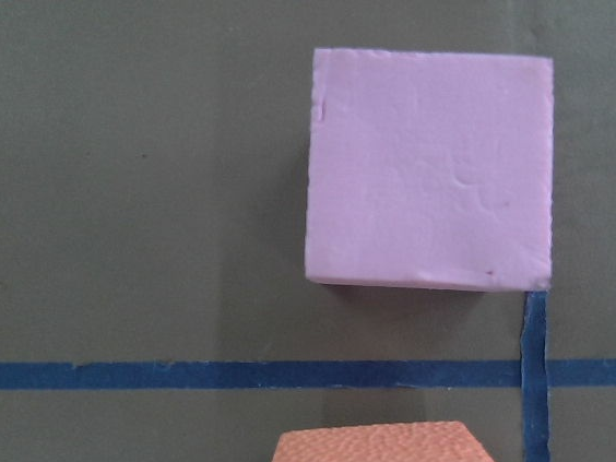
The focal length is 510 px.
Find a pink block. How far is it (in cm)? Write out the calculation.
Position in the image: (430, 158)
Edge pixels: (309, 165), (551, 175)
Size in pixels = sqrt((551 - 309)^2 + (175 - 165)^2) = 242 px
Actual size: about 6.1 cm
Distance = focal length * actual size / size in pixels = 510 * 6.1 / 242 = 12.9 cm
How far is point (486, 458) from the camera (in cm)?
12.8
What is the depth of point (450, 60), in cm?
13.0
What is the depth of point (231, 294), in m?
0.185
